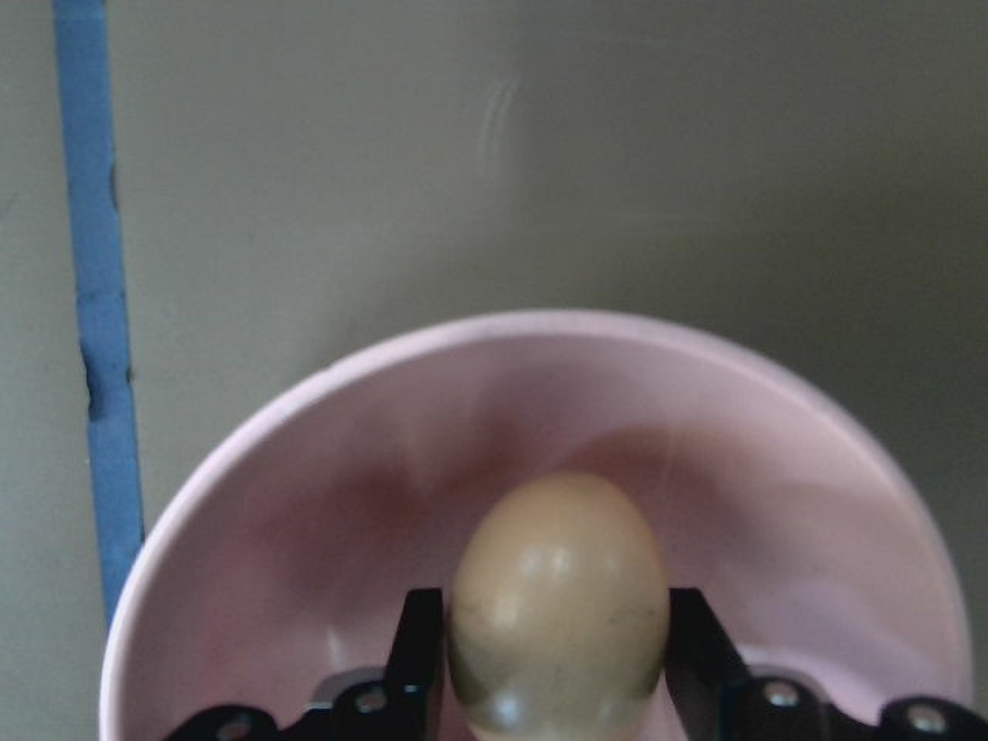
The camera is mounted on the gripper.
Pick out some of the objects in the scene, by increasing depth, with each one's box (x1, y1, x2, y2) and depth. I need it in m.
pink bowl: [100, 312, 971, 741], 0.131 m
blue tape strip: [52, 0, 144, 621], 0.137 m

